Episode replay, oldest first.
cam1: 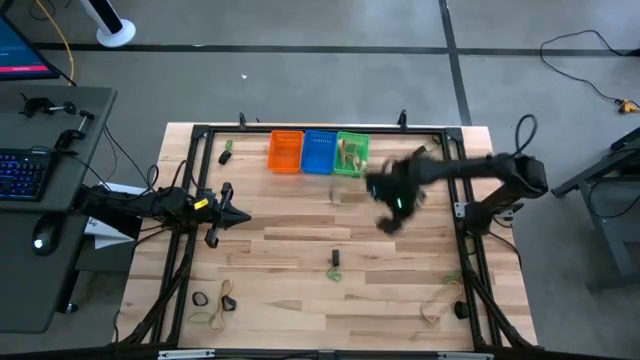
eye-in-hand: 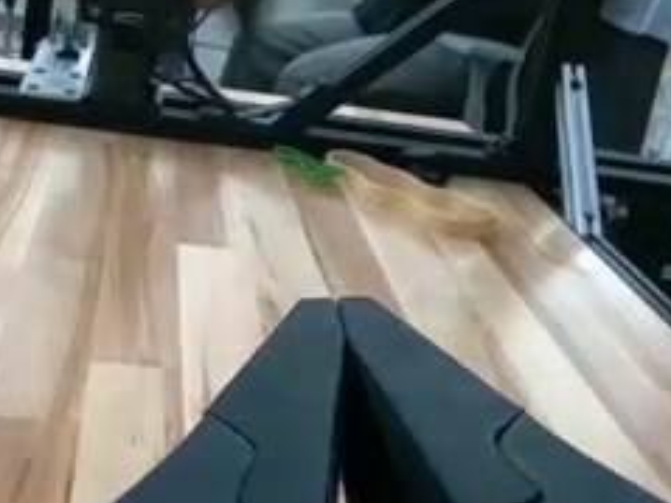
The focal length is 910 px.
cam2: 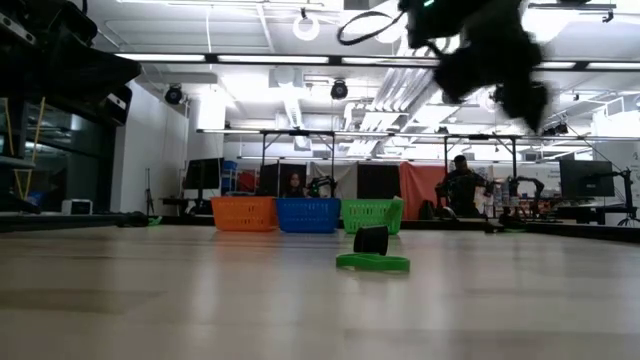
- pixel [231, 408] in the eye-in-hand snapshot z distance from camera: 3.0 inches
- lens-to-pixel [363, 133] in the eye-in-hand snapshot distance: 31.4 inches
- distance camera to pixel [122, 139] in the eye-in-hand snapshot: 28.3 inches
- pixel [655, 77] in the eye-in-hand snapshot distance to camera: 136.9 inches
